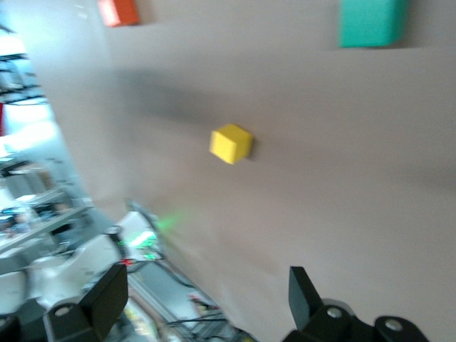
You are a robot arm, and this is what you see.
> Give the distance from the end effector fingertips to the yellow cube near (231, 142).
0.327 m
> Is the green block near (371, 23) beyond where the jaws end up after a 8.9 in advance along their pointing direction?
no
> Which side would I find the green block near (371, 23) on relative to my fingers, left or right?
right
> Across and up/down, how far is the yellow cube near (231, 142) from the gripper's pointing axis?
right: 0.017 m, then up: 0.075 m
